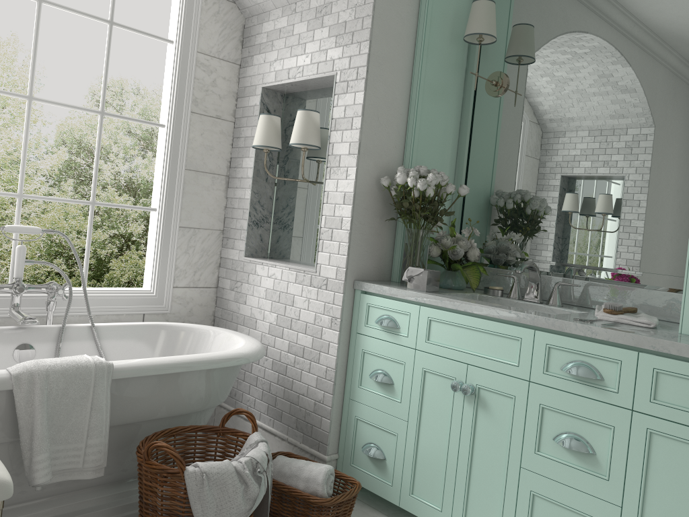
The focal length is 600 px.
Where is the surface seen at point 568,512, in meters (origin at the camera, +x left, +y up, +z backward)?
(-0.86, -1.07, -2.28)

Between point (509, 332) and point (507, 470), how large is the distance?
0.56 m

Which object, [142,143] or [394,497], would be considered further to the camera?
[142,143]

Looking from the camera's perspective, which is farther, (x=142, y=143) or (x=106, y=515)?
(x=142, y=143)

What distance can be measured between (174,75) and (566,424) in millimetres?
2906

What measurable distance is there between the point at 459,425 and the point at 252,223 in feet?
6.07

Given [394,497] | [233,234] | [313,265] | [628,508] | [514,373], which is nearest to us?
[628,508]

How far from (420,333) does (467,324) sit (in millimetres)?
278

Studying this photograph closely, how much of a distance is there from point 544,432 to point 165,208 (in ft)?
8.24

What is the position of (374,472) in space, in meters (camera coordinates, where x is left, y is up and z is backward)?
(-0.15, -1.20, -3.00)

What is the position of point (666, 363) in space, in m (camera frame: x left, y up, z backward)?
(-1.12, -0.45, -2.07)

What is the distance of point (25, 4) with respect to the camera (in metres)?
7.64

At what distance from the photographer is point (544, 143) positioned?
10.6 feet

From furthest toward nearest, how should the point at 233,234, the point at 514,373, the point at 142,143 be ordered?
the point at 142,143 > the point at 233,234 > the point at 514,373

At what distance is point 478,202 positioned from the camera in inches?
138

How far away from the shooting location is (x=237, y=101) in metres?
4.00

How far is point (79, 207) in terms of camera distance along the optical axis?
8294 mm

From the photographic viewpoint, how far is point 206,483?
2.12 metres

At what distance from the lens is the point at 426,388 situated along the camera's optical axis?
110 inches

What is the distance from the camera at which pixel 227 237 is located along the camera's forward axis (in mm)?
3975

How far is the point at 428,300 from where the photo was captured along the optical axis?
2813 mm

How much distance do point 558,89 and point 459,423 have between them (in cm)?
182

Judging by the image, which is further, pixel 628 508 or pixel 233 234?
pixel 233 234
